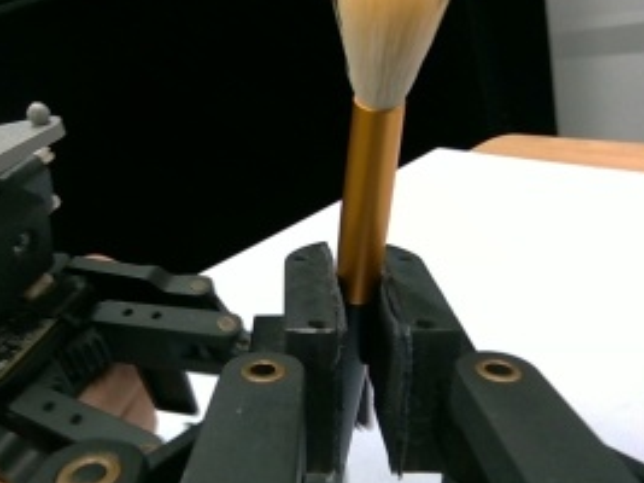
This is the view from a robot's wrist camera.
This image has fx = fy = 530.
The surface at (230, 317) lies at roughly 0.168 metres from the camera.
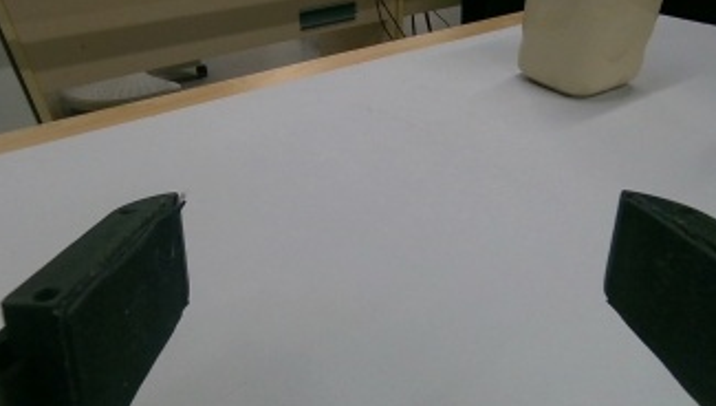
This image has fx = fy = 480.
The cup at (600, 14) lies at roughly 0.348 metres from the camera.
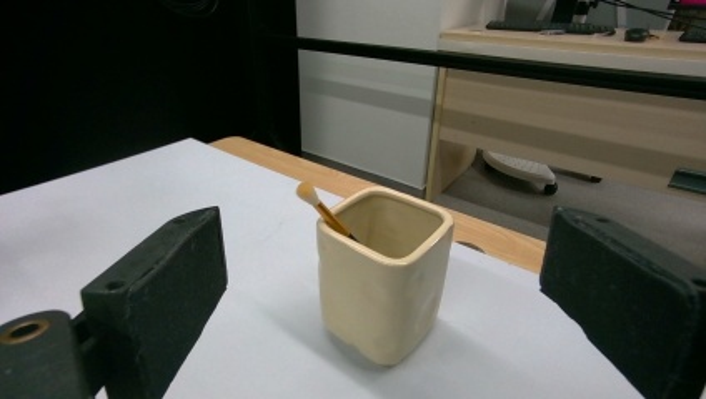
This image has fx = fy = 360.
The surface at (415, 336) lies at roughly 0.270 metres from the camera.
